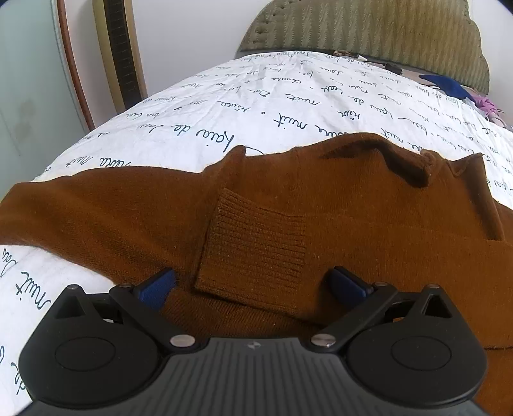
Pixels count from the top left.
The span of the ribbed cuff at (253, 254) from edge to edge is six centimetres.
